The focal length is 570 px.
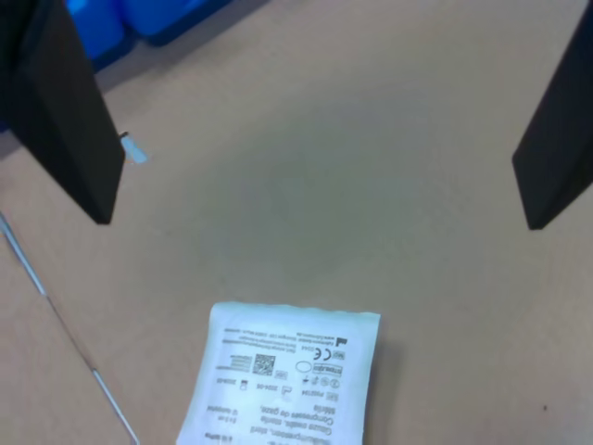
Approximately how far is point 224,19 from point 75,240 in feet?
0.584

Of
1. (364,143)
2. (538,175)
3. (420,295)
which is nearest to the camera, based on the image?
(538,175)

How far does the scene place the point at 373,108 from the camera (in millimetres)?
330

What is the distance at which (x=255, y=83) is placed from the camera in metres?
0.349

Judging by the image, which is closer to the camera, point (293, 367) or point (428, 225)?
point (293, 367)

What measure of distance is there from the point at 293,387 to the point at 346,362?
23mm

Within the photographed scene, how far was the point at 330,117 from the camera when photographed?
0.330 m

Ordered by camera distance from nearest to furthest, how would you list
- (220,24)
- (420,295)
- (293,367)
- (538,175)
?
(538,175) → (293,367) → (420,295) → (220,24)

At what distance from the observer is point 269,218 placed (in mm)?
299

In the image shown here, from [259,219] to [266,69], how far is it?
0.356 feet

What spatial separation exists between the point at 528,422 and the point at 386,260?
9.2cm

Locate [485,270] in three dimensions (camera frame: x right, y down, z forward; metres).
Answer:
(0.089, 0.023, 0.272)

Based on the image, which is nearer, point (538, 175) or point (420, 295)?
point (538, 175)

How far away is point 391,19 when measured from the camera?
366 mm

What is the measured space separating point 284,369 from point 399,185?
12.2 cm

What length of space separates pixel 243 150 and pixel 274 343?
130mm

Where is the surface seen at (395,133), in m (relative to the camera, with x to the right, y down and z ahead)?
(0.054, -0.049, 0.319)

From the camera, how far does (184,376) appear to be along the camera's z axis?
261 millimetres

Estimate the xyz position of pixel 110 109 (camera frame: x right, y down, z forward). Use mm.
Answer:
(-114, -68, 350)

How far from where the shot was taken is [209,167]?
1.050ft

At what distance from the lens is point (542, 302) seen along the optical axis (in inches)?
10.28

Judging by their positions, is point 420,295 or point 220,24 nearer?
point 420,295

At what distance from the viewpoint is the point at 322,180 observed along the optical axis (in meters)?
0.308
